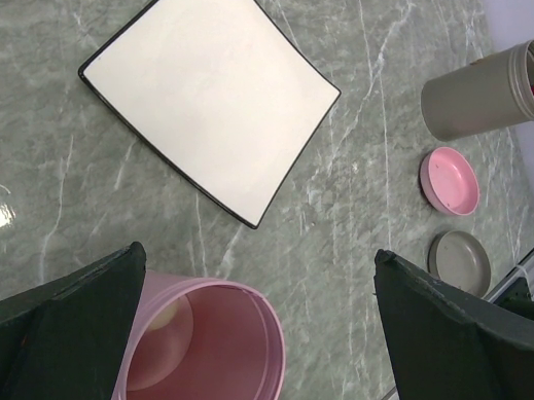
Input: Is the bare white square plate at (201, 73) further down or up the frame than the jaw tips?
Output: up
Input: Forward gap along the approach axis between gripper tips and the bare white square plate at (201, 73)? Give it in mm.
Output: 283
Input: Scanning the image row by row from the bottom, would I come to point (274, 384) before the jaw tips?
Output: yes
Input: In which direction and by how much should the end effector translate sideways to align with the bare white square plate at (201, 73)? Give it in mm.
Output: 72 to the left
